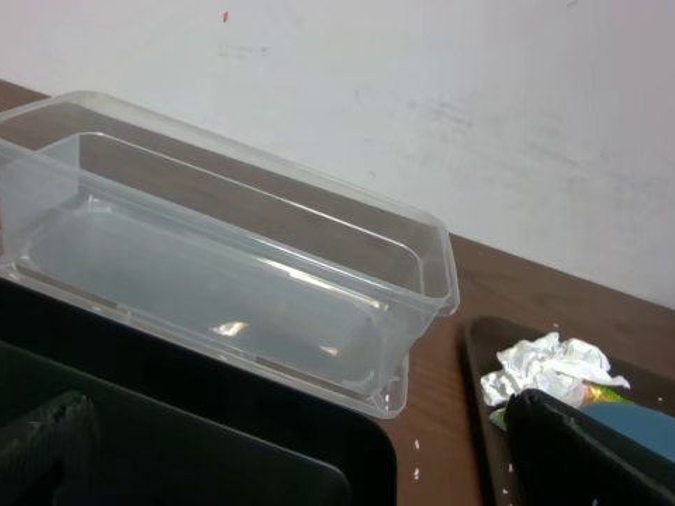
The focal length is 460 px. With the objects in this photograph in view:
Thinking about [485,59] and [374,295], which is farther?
[485,59]

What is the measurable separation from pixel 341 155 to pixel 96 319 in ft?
1.334

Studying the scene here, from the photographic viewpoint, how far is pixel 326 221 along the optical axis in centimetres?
40.0

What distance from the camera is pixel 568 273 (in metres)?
0.657

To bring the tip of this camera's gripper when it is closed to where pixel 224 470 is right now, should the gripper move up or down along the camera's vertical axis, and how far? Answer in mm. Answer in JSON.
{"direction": "down", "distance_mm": 87}

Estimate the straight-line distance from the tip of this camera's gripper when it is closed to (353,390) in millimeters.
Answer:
246

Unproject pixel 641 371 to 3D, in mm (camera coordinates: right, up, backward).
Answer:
(295, -116, -466)

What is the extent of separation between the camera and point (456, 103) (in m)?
0.554

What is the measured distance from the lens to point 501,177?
595 millimetres

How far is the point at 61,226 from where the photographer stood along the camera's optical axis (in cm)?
31.5

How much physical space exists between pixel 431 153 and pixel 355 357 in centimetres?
34.3

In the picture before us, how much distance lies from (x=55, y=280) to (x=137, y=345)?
121mm

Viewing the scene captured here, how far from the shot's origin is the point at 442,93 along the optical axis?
0.549 meters

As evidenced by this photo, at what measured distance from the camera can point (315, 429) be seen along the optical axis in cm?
26.5

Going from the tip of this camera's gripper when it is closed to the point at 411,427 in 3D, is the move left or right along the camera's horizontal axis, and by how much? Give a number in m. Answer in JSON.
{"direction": "right", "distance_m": 0.060}

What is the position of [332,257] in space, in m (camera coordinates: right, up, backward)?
(-0.005, -0.005, -0.414)

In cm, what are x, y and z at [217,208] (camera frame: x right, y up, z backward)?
(-10.9, 4.0, -40.7)

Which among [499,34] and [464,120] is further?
[464,120]

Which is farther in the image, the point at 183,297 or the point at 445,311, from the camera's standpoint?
the point at 183,297

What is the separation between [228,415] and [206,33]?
454 millimetres

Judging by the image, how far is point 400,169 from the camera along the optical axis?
23.53 inches

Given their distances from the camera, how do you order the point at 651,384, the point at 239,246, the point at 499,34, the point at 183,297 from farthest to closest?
the point at 499,34
the point at 651,384
the point at 183,297
the point at 239,246

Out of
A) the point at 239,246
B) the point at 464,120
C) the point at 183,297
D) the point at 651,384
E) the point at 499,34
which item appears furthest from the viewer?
the point at 464,120

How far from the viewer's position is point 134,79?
561 millimetres

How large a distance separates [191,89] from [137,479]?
474 millimetres

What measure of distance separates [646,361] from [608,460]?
54.6 centimetres

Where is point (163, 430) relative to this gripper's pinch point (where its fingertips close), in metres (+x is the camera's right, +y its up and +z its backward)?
(-0.091, -0.069, -0.160)
